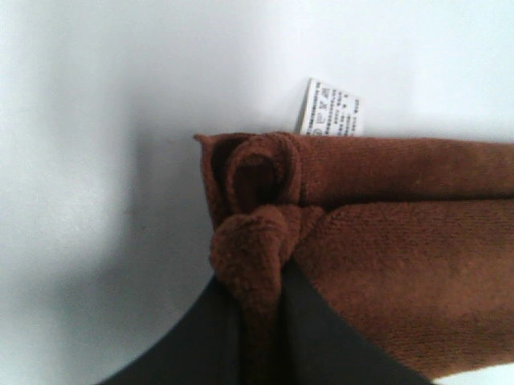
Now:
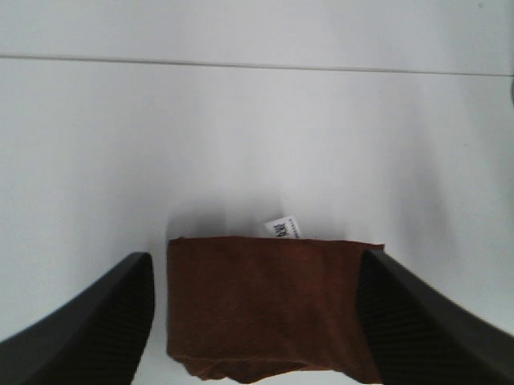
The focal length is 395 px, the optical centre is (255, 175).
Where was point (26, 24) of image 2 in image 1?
out of view
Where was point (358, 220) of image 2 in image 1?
out of view
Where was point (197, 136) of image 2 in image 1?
out of view
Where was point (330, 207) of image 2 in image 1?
out of view
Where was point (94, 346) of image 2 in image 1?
on the gripper
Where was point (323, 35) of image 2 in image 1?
out of view
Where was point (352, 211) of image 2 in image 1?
out of view
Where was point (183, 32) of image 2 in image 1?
out of view
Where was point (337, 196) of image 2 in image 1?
out of view
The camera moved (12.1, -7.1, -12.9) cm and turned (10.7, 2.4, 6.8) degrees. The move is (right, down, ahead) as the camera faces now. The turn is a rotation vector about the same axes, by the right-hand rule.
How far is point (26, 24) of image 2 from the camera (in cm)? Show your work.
Match in image 1: out of view, so can't triangulate
Depth by eye ≈ 31.6 cm
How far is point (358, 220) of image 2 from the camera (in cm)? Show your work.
Match in image 1: out of view, so can't triangulate
Depth by eye ≈ 37.4 cm
